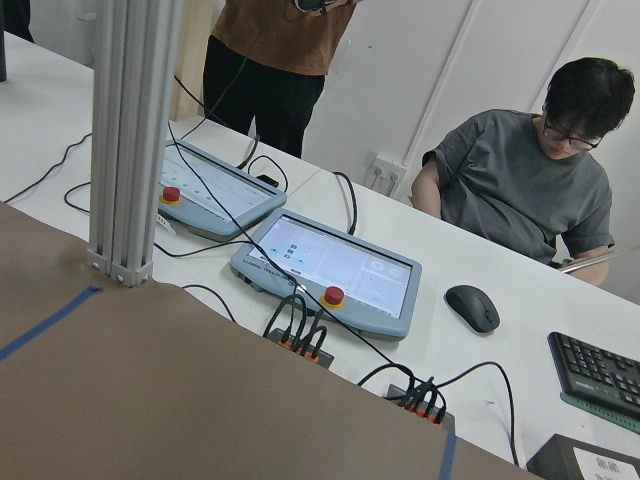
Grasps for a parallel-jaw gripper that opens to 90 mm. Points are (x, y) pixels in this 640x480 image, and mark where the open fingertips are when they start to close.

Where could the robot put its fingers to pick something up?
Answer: [[317, 294], [347, 306]]

